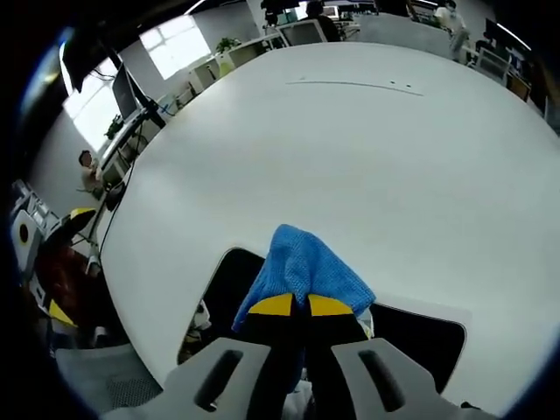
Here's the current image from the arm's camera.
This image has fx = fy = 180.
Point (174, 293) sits 6.5 in from the camera.
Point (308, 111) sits 10.3 in from the camera.
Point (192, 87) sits 125.4 in from the camera.
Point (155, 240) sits 8.5 in from the camera.
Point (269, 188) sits 7.8 in from the camera.
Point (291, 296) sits 4.0 in from the camera.
